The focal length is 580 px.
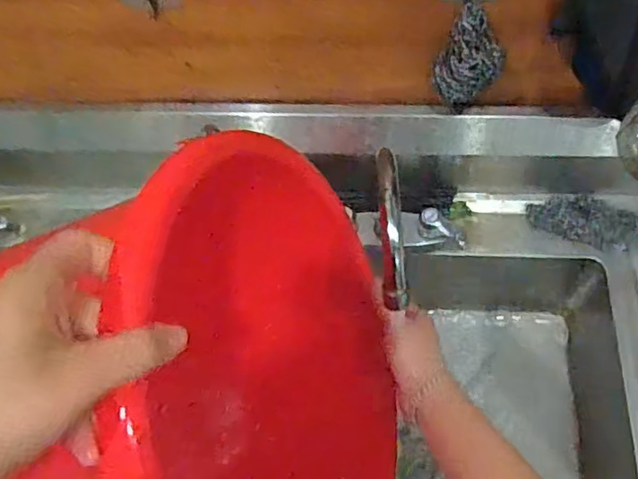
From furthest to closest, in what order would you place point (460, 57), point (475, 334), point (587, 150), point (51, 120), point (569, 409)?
1. point (51, 120)
2. point (475, 334)
3. point (569, 409)
4. point (587, 150)
5. point (460, 57)

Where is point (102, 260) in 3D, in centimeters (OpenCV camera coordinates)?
(-9.7, 0.9, 28.7)

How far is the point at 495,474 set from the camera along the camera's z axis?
0.419m

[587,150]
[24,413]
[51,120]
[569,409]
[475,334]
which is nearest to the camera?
[24,413]

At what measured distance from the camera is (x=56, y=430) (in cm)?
23.5

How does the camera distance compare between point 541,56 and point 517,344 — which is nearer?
point 541,56

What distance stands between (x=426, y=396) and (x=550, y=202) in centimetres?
32.8

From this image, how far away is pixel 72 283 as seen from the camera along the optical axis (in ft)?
0.862

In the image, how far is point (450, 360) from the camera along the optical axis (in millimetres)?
776

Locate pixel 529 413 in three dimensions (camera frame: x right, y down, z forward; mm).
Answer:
(274, 226, 728)

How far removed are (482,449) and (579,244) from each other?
0.311 metres

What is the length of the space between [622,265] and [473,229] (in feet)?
0.569

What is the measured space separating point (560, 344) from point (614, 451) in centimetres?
19.3

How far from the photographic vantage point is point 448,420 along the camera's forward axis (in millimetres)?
453

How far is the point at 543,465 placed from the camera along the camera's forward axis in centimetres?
70.2

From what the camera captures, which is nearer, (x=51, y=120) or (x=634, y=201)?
(x=634, y=201)

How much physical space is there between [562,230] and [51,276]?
54.5 centimetres

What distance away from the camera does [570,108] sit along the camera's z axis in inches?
22.60

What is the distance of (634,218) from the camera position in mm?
626

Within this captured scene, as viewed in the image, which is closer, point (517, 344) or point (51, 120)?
point (517, 344)

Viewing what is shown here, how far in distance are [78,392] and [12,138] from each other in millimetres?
751

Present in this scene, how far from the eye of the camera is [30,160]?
2.990ft

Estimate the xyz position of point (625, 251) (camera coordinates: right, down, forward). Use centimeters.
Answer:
(34.8, 1.4, 61.9)
